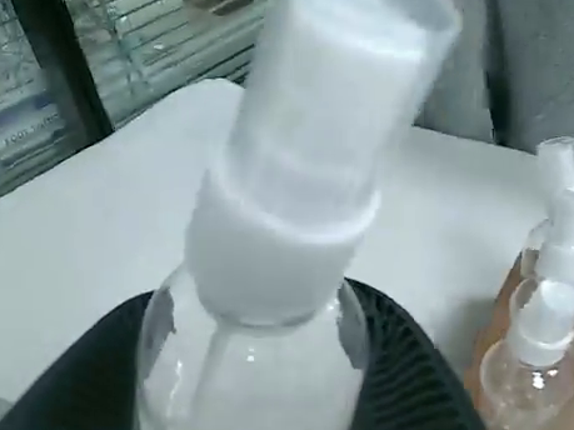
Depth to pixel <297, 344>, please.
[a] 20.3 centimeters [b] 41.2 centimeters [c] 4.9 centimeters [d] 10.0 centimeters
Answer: [d] 10.0 centimeters
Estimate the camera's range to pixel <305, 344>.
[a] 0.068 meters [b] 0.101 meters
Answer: [b] 0.101 meters
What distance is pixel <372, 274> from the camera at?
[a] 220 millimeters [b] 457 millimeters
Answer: [b] 457 millimeters
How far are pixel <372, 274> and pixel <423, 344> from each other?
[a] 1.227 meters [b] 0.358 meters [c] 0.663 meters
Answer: [b] 0.358 meters
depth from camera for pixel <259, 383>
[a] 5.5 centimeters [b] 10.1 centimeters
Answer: [b] 10.1 centimeters
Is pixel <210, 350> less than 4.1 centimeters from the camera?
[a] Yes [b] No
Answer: [b] No
